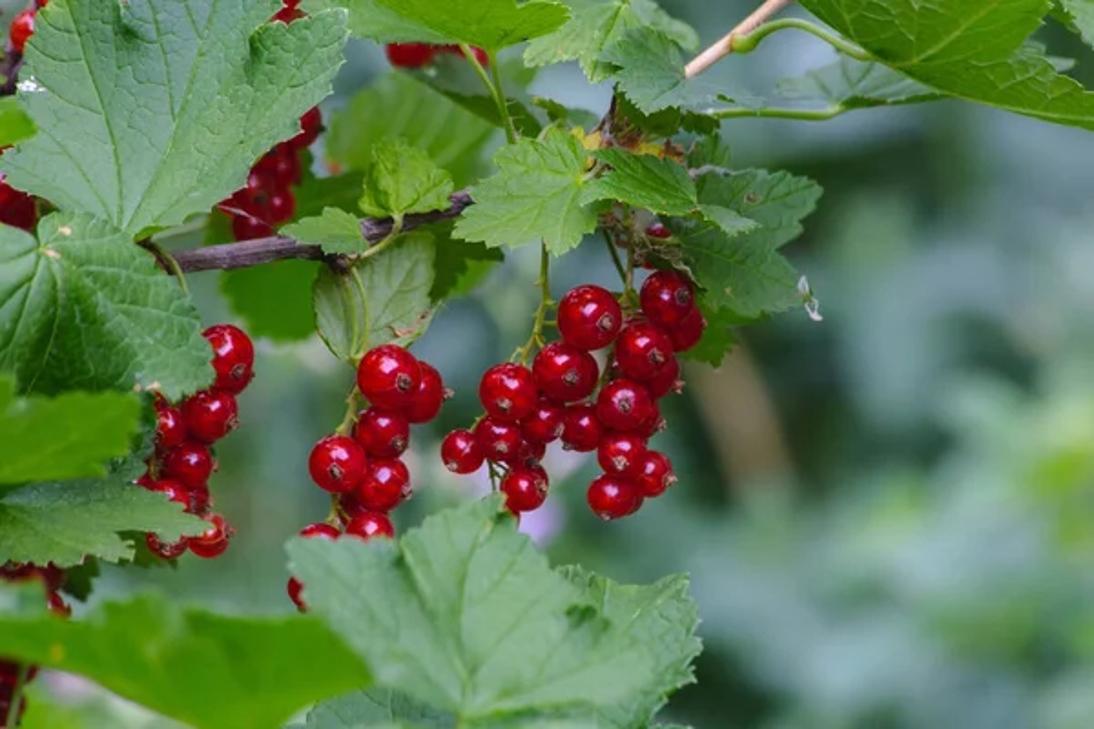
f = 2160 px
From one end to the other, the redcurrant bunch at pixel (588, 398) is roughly 5 cm.
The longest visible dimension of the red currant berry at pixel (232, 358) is 1 cm.
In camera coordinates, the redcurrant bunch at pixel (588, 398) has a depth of 39 cm.
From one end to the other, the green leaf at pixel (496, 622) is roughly 6 cm.
